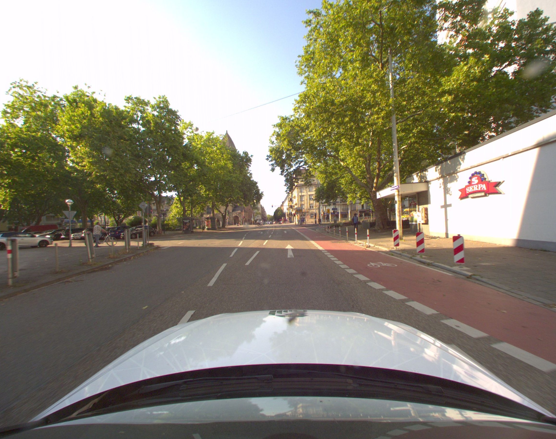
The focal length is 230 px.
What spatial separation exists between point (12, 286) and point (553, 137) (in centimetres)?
1597

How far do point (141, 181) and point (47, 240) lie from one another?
11.2 metres

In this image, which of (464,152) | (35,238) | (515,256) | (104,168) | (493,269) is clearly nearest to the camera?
(493,269)

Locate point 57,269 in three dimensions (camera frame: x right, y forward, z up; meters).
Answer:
(-7.12, 7.80, -1.61)

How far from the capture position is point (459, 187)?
1194 centimetres

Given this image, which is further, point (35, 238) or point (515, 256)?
point (35, 238)

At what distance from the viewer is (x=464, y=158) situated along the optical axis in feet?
37.1

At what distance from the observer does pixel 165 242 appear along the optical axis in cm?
1897

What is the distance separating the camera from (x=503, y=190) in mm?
9160

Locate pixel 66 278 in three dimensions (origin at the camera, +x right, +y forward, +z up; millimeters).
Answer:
(-6197, 7059, -1724)

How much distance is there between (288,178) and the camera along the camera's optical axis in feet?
91.6

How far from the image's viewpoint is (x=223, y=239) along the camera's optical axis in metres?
20.0

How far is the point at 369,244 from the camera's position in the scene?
41.9ft

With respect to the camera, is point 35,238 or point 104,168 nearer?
point 35,238

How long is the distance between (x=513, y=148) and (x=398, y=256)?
230 inches

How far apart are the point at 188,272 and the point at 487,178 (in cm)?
1260

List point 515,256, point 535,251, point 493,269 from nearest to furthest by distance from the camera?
point 493,269 < point 515,256 < point 535,251

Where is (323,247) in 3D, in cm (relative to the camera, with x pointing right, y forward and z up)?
(241, 1234, -147)

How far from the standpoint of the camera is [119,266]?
9005 millimetres

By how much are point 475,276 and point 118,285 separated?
8798mm

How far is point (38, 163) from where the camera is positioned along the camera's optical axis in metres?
33.2

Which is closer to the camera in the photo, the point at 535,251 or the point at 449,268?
the point at 449,268

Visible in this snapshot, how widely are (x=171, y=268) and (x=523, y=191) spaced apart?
12.8 metres
